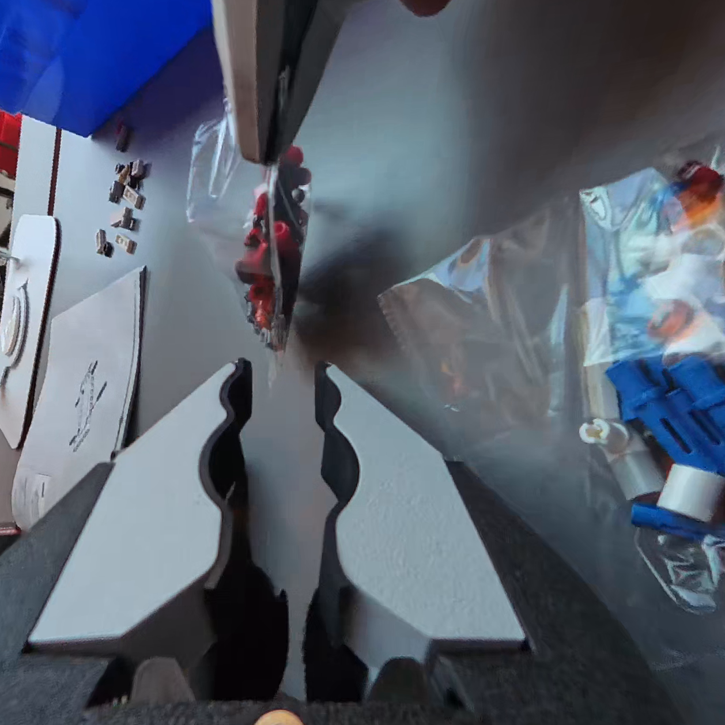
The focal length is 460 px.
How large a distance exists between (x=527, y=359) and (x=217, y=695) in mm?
161

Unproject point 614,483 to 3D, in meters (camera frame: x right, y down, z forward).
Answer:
(0.053, 0.028, 0.109)

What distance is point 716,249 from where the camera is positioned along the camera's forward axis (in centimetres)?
9.8

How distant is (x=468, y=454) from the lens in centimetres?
12.9

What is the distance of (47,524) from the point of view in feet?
0.23

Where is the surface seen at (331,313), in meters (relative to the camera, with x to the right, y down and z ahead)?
(-0.013, -0.016, 0.170)

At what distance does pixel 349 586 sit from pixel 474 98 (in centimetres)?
13.9

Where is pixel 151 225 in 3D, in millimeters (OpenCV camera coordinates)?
(-129, -81, 274)

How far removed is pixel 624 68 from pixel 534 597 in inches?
4.69

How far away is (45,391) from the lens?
13.82 inches

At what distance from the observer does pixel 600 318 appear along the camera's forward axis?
10.5 cm

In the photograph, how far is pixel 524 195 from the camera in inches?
5.30

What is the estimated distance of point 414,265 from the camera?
152 millimetres

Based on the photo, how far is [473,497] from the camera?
0.294 feet

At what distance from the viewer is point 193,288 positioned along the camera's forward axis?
233 mm

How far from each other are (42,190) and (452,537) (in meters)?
0.54

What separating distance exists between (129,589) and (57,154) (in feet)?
1.64
